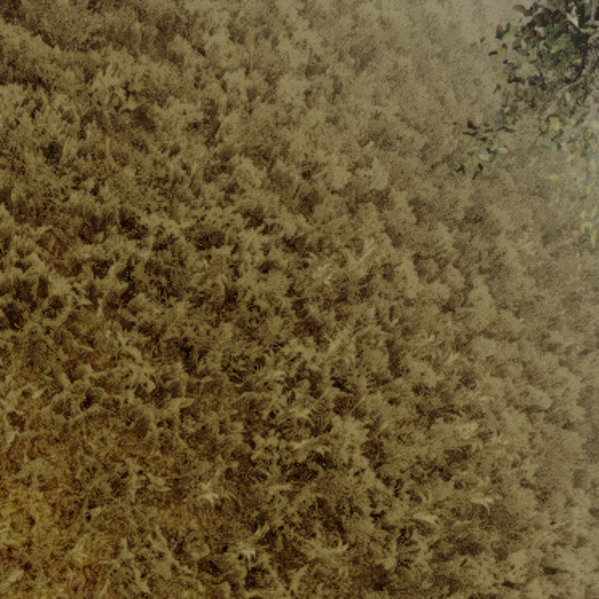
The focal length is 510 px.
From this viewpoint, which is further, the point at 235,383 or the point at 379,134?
the point at 379,134

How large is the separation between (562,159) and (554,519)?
8.61 m

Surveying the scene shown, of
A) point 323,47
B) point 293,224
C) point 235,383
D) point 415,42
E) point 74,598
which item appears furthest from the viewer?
point 415,42

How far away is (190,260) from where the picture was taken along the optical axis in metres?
5.32

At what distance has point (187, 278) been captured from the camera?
5656mm

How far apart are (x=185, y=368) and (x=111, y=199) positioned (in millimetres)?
2000

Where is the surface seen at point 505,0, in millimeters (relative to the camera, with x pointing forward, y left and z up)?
(14687, -5463, 7792)

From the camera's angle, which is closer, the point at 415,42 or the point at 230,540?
the point at 230,540

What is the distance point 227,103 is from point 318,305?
3.12 meters

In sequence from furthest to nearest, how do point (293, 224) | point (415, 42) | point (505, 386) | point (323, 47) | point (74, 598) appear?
1. point (415, 42)
2. point (323, 47)
3. point (505, 386)
4. point (293, 224)
5. point (74, 598)

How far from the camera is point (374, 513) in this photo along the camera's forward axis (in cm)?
555

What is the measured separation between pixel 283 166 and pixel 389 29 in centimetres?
494

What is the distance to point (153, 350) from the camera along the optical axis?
5.40 m

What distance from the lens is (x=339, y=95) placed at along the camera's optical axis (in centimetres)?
879

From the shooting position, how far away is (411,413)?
6.62 m

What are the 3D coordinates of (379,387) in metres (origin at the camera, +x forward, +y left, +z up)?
(6.51, -1.03, -1.16)

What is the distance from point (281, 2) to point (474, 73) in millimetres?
5314

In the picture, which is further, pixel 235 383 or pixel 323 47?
pixel 323 47

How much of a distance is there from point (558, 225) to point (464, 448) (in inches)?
251

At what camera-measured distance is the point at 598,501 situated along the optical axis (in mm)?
7601

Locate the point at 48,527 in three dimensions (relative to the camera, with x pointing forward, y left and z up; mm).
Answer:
(4162, 2123, -1943)

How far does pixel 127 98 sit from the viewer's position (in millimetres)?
6898

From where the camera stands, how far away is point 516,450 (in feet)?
23.1
